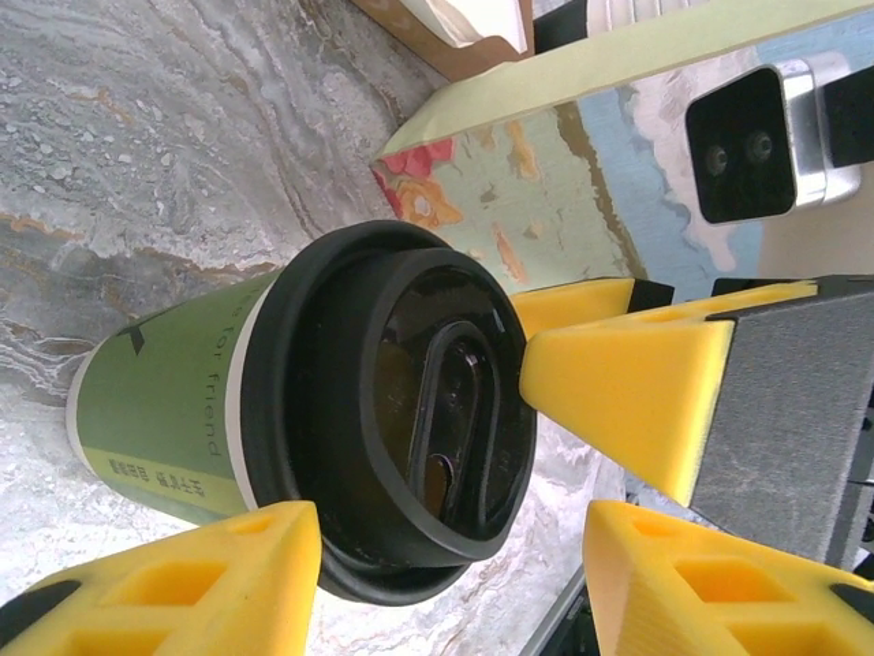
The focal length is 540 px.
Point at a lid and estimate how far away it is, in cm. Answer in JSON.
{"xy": [411, 412], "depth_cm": 11.8}
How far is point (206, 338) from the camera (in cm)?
12.0
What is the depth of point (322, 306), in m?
0.107
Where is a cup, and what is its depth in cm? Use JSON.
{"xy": [362, 397], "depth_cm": 9.4}
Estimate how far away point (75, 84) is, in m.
0.176
